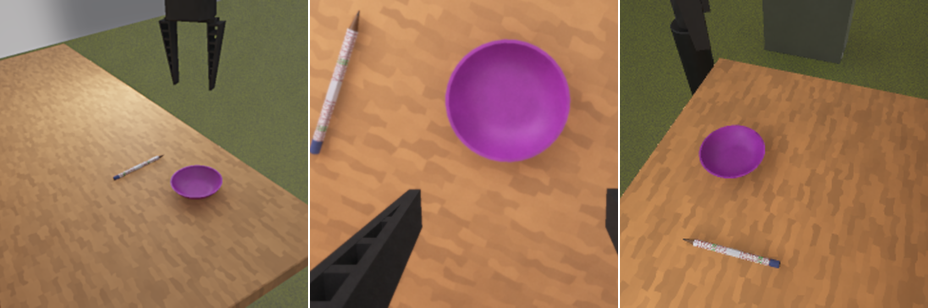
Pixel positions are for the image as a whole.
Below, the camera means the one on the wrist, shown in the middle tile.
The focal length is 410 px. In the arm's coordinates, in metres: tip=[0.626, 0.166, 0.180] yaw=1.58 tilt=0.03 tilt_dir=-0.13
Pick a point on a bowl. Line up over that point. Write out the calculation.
Bowl: at (507, 100)
Spot straight below the gripper: (513, 95)
Error right in the picture ≈ -0.006 m
Error up in the picture ≈ -0.005 m
Picture right, in the arm's axes = (cos(yaw), sin(yaw)) = (cos(1.58), sin(1.58)) = (-0.009, 1.000)
Picture up, in the arm's axes = (-sin(yaw), cos(yaw)) = (-1.000, -0.009)
Move = error right · picture right + error up · picture up = -0.006 · (-0.009, 1.000) + (-0.005) · (-1.000, -0.009) = (0.005, -0.006) m
New position = tip + move = (0.626, 0.166) + (0.005, -0.006) = (0.631, 0.160) m
Length of the move = √(0.005² + (-0.006)²) = 0.008 m
Lined up to begin with (within 0.02 m)? 0.008 < 0.02, so yes
